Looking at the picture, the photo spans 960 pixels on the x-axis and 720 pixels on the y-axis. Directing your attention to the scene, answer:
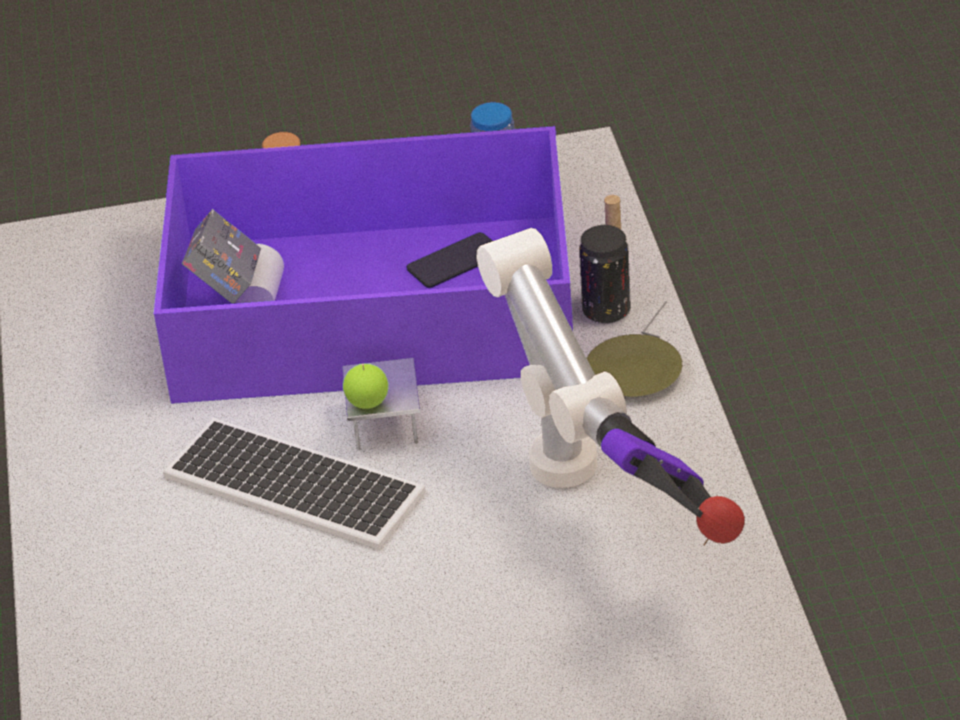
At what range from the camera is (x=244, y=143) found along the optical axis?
5570 millimetres

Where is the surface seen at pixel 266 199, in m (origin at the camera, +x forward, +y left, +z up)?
(3.993, 0.337, 0.253)

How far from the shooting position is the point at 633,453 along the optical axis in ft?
10.432

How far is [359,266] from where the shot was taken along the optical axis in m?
3.968

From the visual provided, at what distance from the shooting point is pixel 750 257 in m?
5.126

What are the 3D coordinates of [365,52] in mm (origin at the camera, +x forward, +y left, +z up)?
(5825, 263, 708)

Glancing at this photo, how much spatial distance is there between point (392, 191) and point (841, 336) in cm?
126.5

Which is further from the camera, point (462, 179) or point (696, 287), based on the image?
point (696, 287)

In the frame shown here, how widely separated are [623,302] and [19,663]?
41.69 inches

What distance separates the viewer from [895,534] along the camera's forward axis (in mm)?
4475

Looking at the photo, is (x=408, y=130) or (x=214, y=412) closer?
(x=214, y=412)

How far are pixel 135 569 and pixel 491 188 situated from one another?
90.8 centimetres

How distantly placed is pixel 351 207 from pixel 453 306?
432 mm

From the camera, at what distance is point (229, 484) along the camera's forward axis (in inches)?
140.55

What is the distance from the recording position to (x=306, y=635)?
335.2 cm

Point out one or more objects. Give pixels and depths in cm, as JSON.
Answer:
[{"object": "plate", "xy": [637, 363], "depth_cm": 373.5}, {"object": "keyboard", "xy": [295, 482], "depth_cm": 356.4}]

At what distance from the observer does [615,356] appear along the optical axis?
147.57 inches

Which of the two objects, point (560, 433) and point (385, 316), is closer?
point (560, 433)
